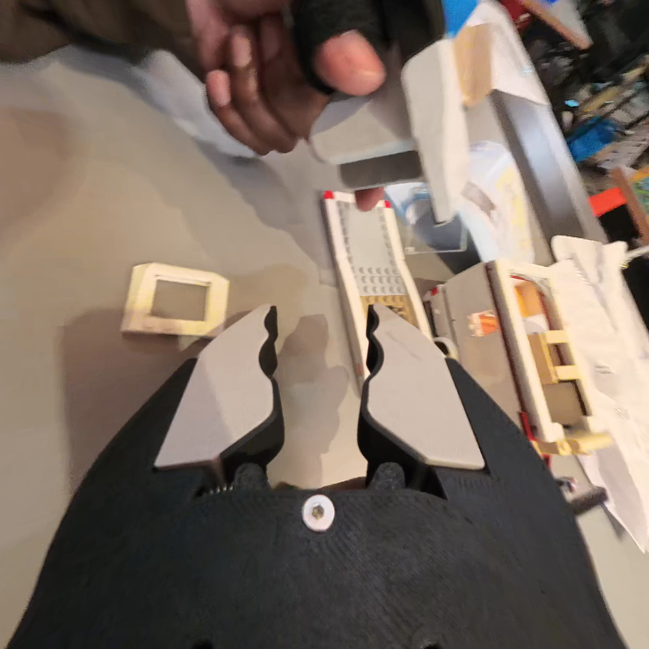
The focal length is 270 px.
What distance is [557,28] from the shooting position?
1600mm

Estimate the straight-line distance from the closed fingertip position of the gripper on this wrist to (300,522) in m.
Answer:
0.105

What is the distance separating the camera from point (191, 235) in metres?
0.167

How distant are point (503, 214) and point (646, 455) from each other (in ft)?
0.964

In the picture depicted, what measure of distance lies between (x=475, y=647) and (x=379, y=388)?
0.050 m

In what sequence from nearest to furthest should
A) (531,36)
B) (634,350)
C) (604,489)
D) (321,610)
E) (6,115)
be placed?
1. (321,610)
2. (6,115)
3. (604,489)
4. (634,350)
5. (531,36)

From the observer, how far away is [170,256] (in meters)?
0.158

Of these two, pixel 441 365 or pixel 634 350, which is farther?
pixel 634 350

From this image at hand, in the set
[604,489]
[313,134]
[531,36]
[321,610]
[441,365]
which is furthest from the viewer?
[531,36]

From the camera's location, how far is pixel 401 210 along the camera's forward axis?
24.4 centimetres

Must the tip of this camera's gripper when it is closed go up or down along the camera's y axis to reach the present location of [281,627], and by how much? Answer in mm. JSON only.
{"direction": "down", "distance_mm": 51}

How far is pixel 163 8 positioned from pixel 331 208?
5.09 inches

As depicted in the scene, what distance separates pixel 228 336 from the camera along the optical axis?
0.103 metres

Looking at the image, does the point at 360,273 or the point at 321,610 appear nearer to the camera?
the point at 321,610

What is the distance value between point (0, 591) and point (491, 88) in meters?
0.586

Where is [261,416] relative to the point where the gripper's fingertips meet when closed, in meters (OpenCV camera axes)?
(-0.016, 0.033, -0.072)

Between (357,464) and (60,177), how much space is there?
9.20 inches

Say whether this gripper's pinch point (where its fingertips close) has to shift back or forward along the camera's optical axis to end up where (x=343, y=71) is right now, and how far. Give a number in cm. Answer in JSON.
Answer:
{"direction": "back", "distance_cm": 4.6}

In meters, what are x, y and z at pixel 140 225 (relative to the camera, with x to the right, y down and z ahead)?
(-0.105, -0.057, 0.156)

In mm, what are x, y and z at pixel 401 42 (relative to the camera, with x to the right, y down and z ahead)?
(26, -95, 92)

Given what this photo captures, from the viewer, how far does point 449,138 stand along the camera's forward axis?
0.325 feet

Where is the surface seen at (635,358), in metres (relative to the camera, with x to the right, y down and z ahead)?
(0.400, 0.044, 0.350)

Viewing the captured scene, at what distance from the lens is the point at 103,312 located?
0.451 feet

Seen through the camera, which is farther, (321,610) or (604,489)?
(604,489)

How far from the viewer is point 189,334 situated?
5.89 inches

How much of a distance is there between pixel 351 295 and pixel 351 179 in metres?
0.072

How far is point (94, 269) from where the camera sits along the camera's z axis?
14.1 cm
